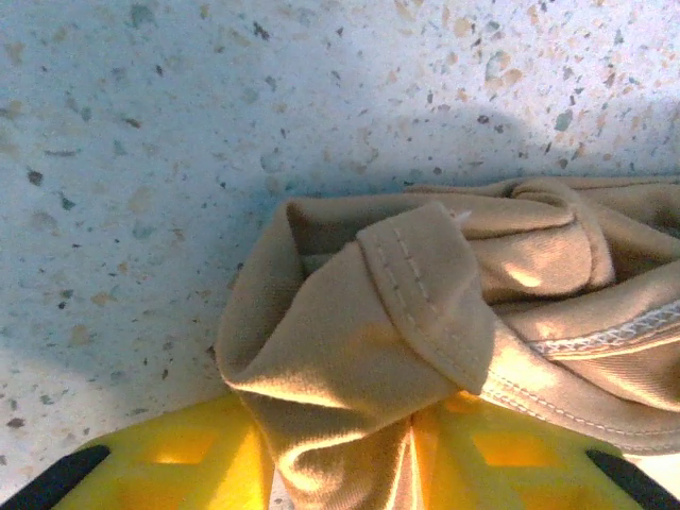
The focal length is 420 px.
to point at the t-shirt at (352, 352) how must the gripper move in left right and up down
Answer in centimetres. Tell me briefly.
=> That's 0.1 centimetres right and 3.4 centimetres up.
